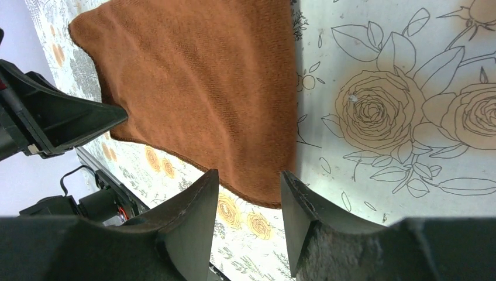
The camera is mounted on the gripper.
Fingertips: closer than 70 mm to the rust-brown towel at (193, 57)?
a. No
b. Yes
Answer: a
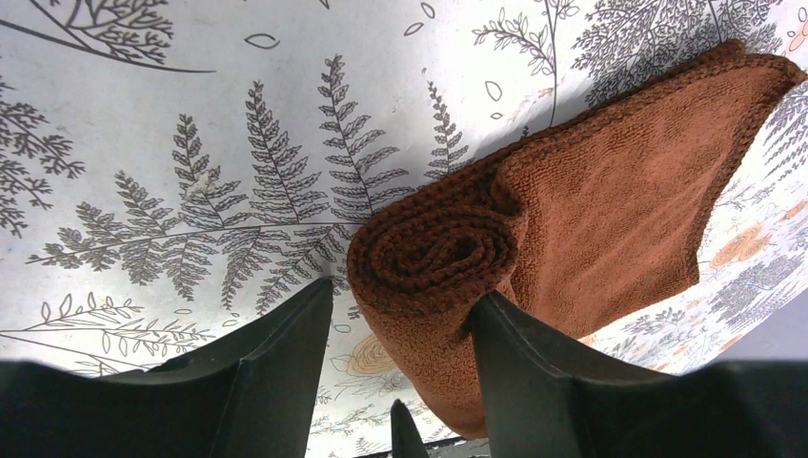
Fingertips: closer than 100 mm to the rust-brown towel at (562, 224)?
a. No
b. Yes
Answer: b
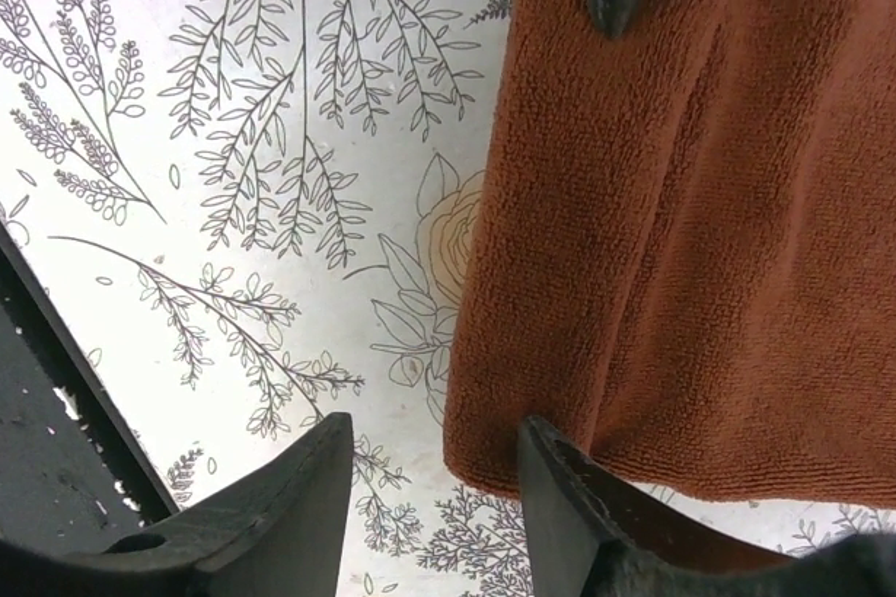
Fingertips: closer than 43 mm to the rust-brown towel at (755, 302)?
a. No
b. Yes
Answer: a
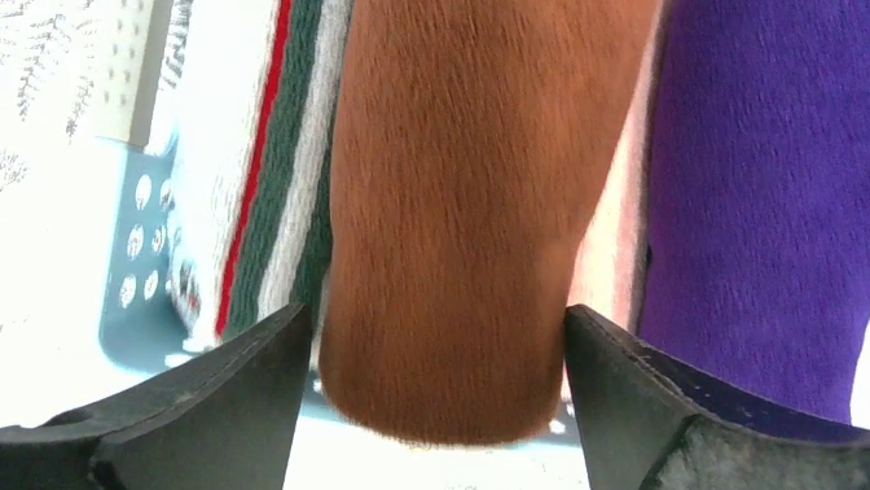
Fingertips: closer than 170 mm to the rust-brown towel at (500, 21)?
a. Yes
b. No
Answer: a
